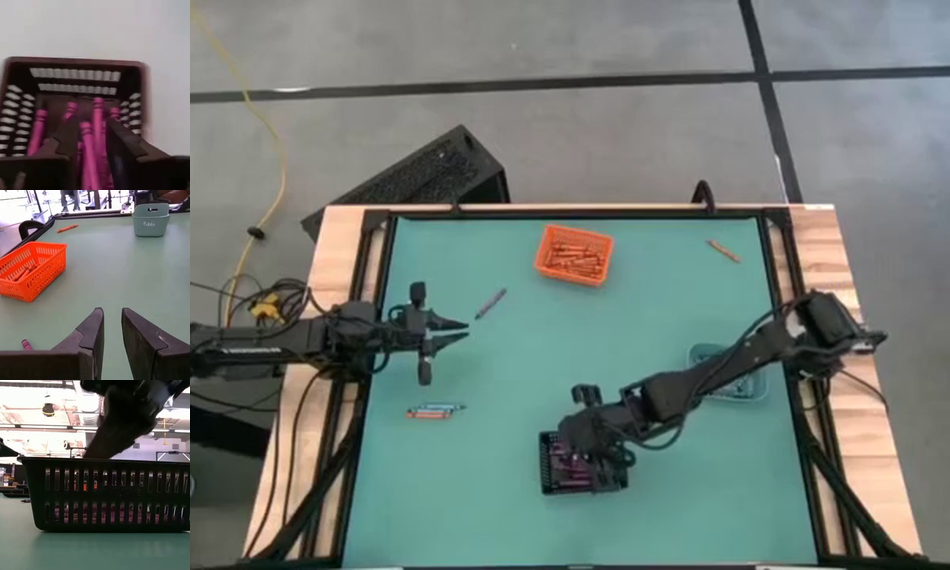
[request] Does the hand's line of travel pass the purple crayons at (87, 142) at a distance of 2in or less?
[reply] Yes
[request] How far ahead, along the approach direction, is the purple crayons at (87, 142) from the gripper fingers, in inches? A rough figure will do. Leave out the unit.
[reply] 1
